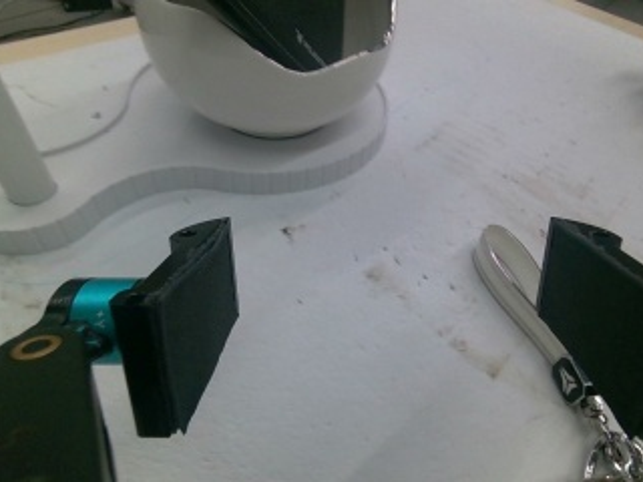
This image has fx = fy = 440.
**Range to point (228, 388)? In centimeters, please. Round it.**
17 cm

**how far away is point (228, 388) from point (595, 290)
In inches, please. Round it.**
5 in

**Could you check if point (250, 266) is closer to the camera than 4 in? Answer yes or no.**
no

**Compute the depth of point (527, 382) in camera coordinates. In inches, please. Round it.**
7 in

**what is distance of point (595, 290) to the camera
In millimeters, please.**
82 mm

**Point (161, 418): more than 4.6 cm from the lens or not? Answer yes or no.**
yes

